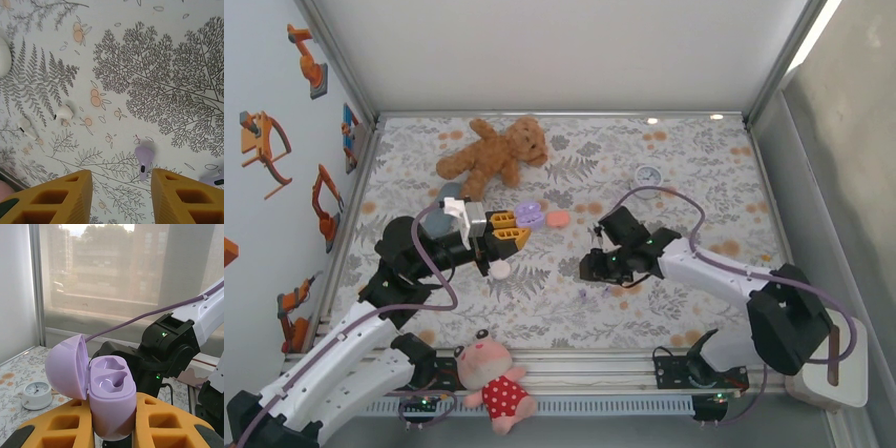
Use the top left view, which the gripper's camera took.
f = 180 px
<question>Estimate the distance that separates the purple earbud at column 143, row 158 and the point at column 51, row 198.
A: 19.0 cm
B: 91.8 cm
C: 41.8 cm
D: 8.7 cm</question>
<answer>D: 8.7 cm</answer>
<question>Estimate the distance that separates the point at column 172, row 79 and the point at column 86, row 59.
A: 2.9 cm
B: 7.9 cm
C: 13.1 cm
D: 4.8 cm</question>
<answer>B: 7.9 cm</answer>
<question>Estimate the distance that separates the point at column 50, row 194 and the point at column 203, row 23.
A: 3.2 cm
B: 12.5 cm
C: 1.6 cm
D: 6.4 cm</question>
<answer>B: 12.5 cm</answer>
<question>Estimate the distance that separates the point at column 218, row 91 and the point at column 95, row 128.
A: 11.2 cm
B: 41.1 cm
C: 21.4 cm</question>
<answer>A: 11.2 cm</answer>
<question>Are the camera and the point at column 95, row 128 more than 40 cm apart?
A: No
B: Yes</question>
<answer>A: No</answer>
<question>Tell me how far into the scene the purple earbud at column 143, row 158 sits, measured from the camera.
A: 49.8 cm
B: 14.6 cm
C: 26.9 cm</question>
<answer>B: 14.6 cm</answer>
<question>Tell me the distance between the camera and the point at column 203, row 23.
A: 2.4 cm
B: 11.1 cm
C: 24.0 cm
D: 5.1 cm</question>
<answer>B: 11.1 cm</answer>
<question>Along the viewing direction, how far away is the point at column 218, row 91?
A: 11.6 cm
B: 3.0 cm
C: 1.6 cm
D: 5.9 cm</question>
<answer>A: 11.6 cm</answer>
